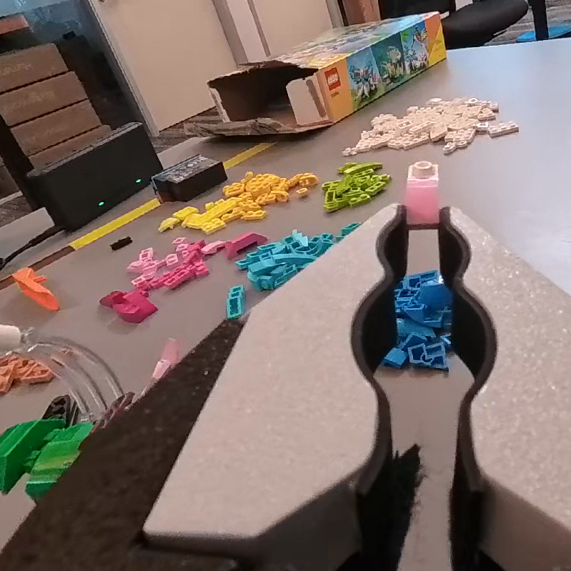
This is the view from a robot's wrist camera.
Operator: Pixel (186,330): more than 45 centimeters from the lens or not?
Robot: nope
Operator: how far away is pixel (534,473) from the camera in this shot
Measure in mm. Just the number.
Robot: 66
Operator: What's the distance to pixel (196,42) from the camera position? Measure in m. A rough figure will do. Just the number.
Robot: 4.54
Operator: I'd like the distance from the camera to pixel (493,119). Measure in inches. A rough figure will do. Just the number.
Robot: 20
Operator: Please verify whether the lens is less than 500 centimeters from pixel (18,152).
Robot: yep
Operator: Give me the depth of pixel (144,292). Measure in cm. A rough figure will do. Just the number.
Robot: 40
